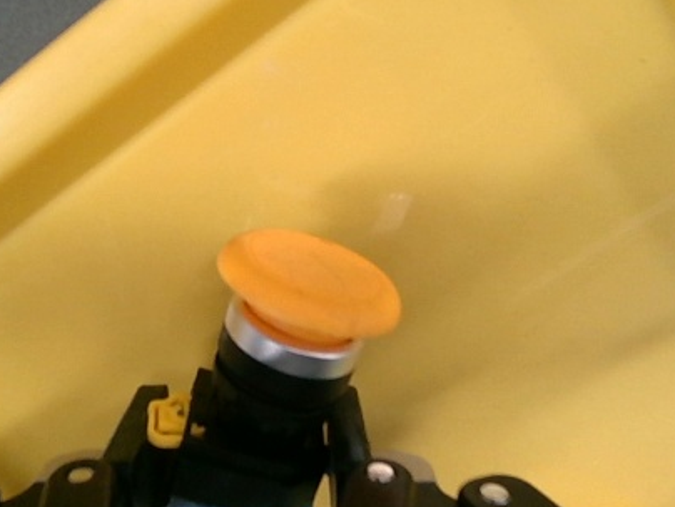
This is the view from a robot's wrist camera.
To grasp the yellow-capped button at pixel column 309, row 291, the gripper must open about 3.8 cm.
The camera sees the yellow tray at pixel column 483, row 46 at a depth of 15.8 cm.
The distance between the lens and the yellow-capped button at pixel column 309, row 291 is 13.0 cm.
